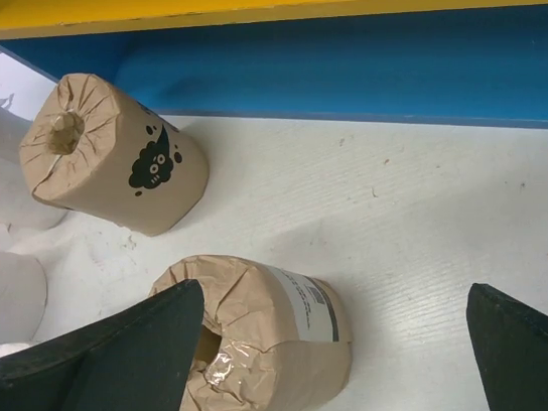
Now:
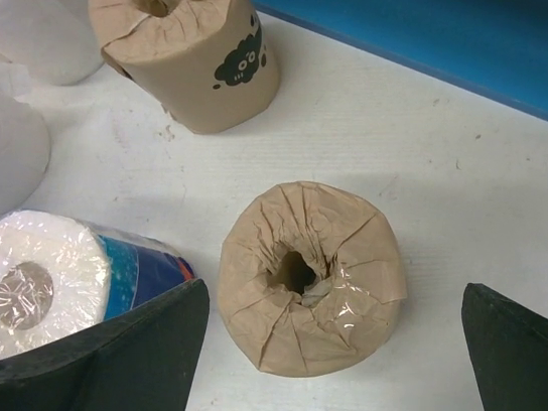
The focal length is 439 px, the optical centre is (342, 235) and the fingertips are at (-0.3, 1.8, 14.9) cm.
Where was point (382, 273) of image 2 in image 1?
[259, 323]
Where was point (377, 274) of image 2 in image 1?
[254, 325]
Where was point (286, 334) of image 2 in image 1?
[187, 404]
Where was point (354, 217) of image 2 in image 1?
[228, 277]
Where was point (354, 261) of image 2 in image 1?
[231, 318]
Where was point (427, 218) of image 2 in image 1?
[358, 252]
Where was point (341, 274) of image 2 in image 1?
[225, 333]
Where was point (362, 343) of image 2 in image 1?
[255, 395]
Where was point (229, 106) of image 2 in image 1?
[163, 205]
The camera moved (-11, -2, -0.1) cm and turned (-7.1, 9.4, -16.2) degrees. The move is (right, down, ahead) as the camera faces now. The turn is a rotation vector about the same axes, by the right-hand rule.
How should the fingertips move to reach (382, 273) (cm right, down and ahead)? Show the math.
Match in image 1: (259, 323)
Lens distortion: small
With the camera's turn undone = (259, 323) rotated by (7.1, -9.4, 16.2) degrees = (169, 233)
Shift in x = 169 − 382 = -213 px
Pixels from centre = 169 − 342 = -173 px
Depth = (focal length × move right − pixels from centre × move ahead) / shift = (439 × (-11) − (-173) × (-0.1)) / (-213) = (-4829 − 17.3) / (-213) = -4846.3 / (-213) = 22.8 cm
Right of the camera = (x − centre x) × depth / focal length = (382 − 342) × 22.8 / 439 = 2.1 cm
Down from the camera = (y − centre y) × depth / focal length = (273 − 235) × 22.8 / 439 = 2.0 cm
From the fingertips = (right, down, depth) − fingertips = (2.1, 2.0, 22.8) − (-0.3, 1.8, 14.9) = (2.4, 0.2, 7.9) cm
If I closed now, would that point be between the fingertips? no
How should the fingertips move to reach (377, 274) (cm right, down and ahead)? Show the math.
Match in image 1: (254, 325)
Lens distortion: small
With the camera's turn undone = (254, 325) rotated by (7.1, -9.4, 16.2) degrees = (163, 234)
Shift in x = 163 − 377 = -214 px
Pixels from centre = 163 − 342 = -179 px
Depth = (focal length × move right − pixels from centre × move ahead) / shift = (439 × (-11) − (-179) × (-0.1)) / (-214) = (-4829 − 17.9) / (-214) = -4846.9 / (-214) = 22.6 cm
Right of the camera = (x − centre x) × depth / focal length = (377 − 342) × 22.6 / 439 = 1.8 cm
Down from the camera = (y − centre y) × depth / focal length = (274 − 235) × 22.6 / 439 = 2.0 cm
From the fingertips = (right, down, depth) − fingertips = (1.8, 2.0, 22.6) − (-0.3, 1.8, 14.9) = (2.1, 0.2, 7.7) cm
If I closed now, would that point be between the fingertips? no
